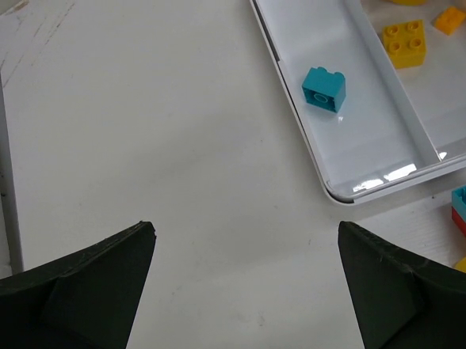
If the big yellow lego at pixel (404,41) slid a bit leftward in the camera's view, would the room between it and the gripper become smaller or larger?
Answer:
Smaller
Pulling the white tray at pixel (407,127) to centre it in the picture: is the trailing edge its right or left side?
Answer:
Right
